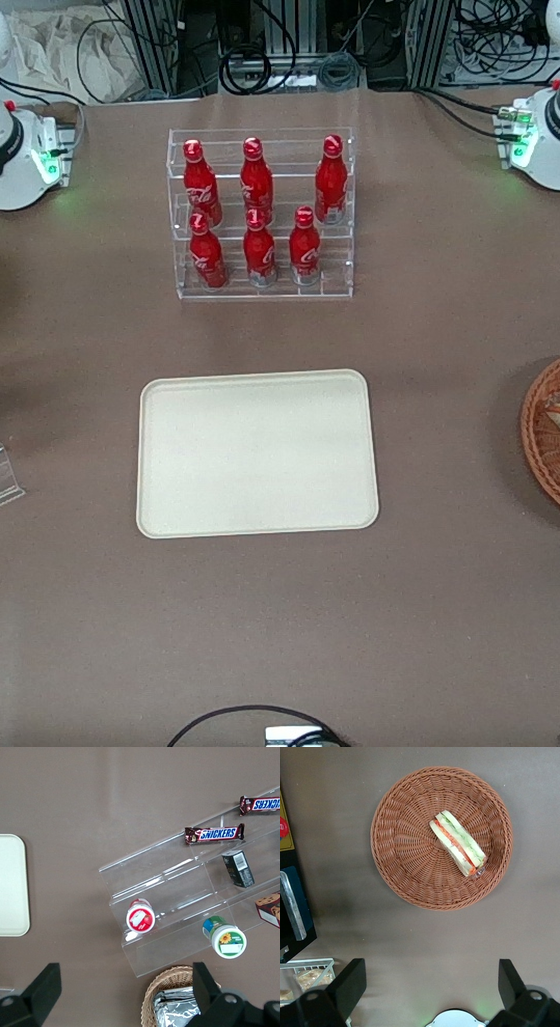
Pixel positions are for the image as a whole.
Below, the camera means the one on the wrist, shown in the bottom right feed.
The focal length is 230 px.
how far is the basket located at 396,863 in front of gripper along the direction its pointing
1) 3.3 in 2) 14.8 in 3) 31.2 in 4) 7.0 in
2) 14.8 in
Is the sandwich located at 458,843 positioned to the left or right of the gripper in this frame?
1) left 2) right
2) right
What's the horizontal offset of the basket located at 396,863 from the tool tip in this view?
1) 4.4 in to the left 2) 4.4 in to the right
1) 4.4 in to the left
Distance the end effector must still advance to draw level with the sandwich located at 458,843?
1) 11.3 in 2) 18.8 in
1) 11.3 in
